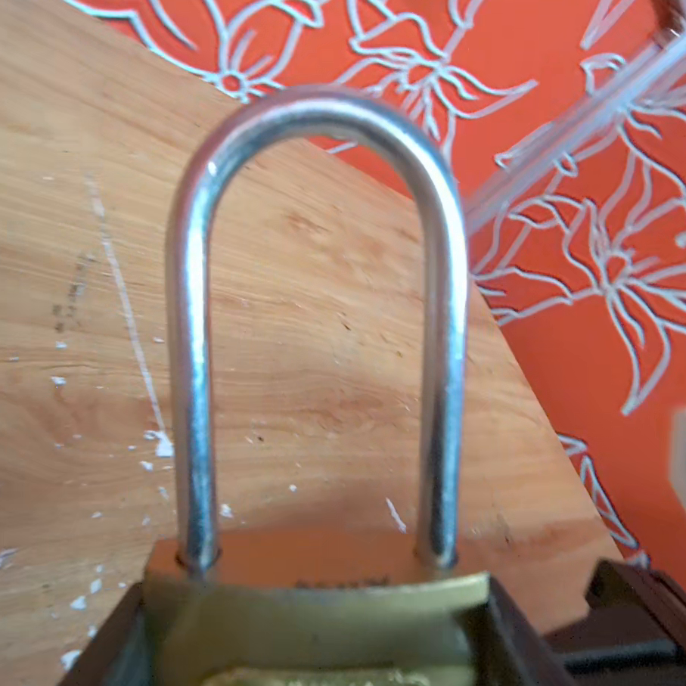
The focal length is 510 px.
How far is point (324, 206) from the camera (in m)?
0.536
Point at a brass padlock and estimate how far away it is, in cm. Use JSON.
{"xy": [315, 650], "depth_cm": 7.7}
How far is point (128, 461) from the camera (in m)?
0.239
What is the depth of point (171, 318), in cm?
7.7
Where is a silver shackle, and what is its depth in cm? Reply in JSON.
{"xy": [315, 109], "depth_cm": 7.1}
